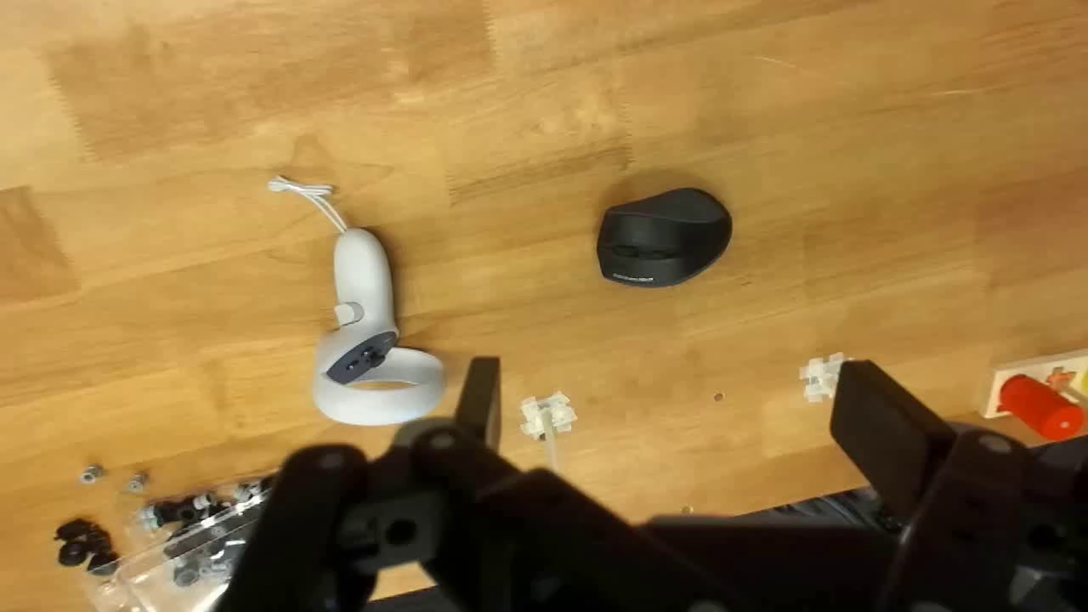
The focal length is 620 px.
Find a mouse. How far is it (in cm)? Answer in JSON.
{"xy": [662, 242], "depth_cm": 44.4}
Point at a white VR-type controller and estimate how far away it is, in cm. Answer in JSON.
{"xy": [354, 340], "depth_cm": 43.6}
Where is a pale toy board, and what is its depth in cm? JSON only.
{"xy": [1030, 367], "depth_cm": 58.1}
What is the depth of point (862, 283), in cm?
52.0
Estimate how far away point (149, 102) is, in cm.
39.6
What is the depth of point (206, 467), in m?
0.527
